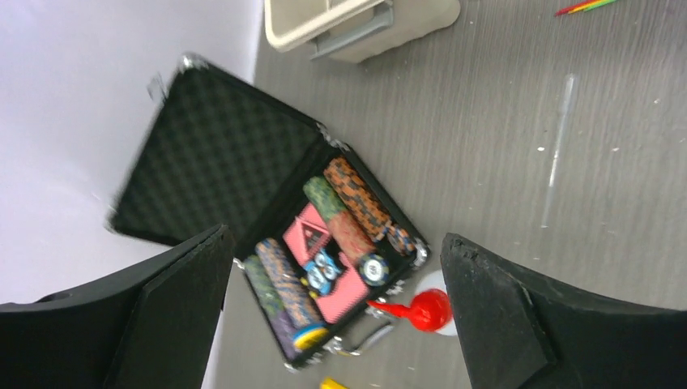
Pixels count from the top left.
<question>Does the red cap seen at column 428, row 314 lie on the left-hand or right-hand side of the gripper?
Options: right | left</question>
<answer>right</answer>
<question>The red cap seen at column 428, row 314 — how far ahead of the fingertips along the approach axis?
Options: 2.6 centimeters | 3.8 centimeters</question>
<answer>2.6 centimeters</answer>
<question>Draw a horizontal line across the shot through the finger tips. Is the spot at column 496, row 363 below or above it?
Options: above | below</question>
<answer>below</answer>
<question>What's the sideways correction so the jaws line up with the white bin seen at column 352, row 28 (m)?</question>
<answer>0.013 meters right.</answer>
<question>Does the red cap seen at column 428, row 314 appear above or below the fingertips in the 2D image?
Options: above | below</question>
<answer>below</answer>
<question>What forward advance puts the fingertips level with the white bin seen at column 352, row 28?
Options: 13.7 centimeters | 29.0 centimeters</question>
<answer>29.0 centimeters</answer>
